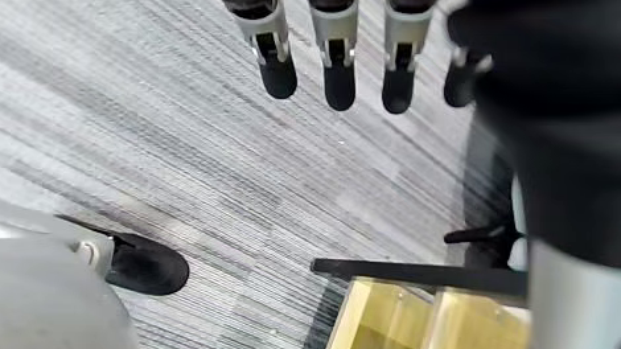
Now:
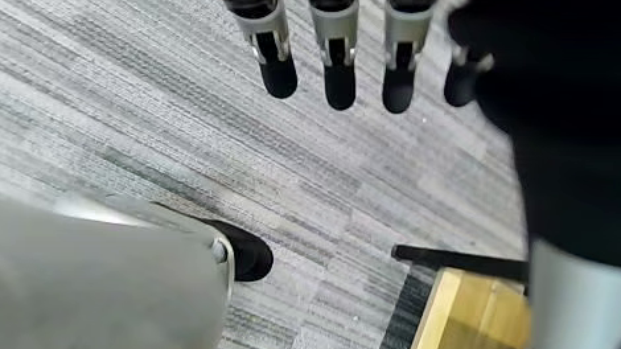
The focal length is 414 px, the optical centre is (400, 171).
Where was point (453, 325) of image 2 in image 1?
[363, 333]
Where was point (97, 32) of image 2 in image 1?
[10, 46]
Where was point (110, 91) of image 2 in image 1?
[21, 105]
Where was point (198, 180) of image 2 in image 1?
[113, 195]
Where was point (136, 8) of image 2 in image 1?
[54, 26]
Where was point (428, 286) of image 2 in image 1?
[342, 296]
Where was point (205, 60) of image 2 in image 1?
[124, 78]
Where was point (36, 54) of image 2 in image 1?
out of view
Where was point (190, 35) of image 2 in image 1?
[110, 53]
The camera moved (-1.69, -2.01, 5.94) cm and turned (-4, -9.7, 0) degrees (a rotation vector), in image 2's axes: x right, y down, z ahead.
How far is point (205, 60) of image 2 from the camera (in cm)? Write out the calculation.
Match in image 1: (124, 78)
Lens distortion: small
Without the rotation = (124, 78) rotated by (4, 9.7, 0) degrees = (212, 57)
Disparity in x = 212 - 205 = 7 px, too small to triangulate
Depth ~ 55.9 cm
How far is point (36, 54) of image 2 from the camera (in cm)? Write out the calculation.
Match in image 1: out of view, so can't triangulate
Depth ~ 47.8 cm
